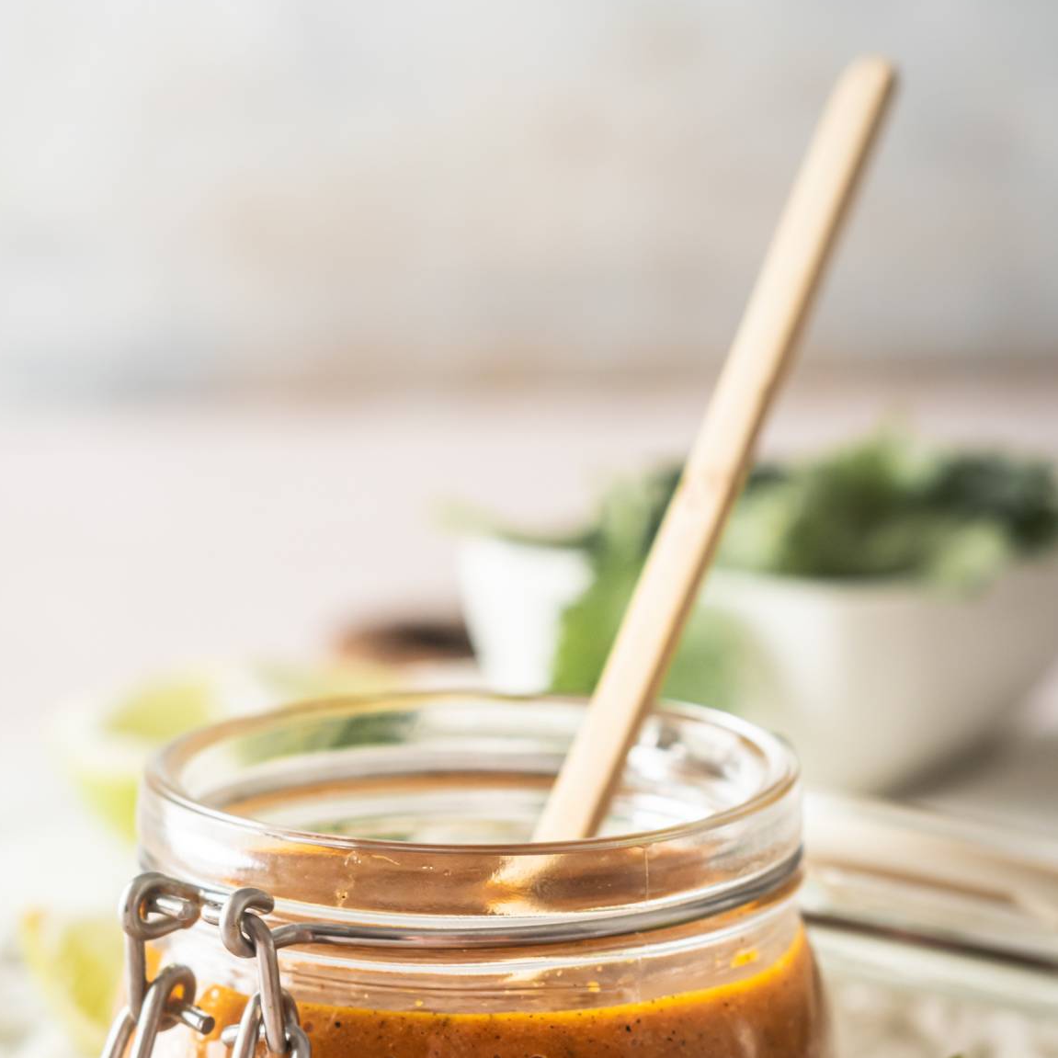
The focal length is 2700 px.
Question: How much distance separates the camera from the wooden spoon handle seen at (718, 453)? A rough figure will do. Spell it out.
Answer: thirty-six centimetres

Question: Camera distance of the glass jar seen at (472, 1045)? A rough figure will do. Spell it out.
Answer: thirty-four centimetres

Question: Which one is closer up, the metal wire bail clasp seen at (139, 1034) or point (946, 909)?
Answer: the metal wire bail clasp seen at (139, 1034)

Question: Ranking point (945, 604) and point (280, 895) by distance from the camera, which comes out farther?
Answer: point (945, 604)

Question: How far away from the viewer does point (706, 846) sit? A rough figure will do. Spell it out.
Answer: thirty-five centimetres

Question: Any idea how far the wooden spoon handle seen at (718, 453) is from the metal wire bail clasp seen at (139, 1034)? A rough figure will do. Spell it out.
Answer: eleven centimetres

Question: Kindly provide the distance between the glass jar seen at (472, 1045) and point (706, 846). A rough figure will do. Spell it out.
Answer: four centimetres

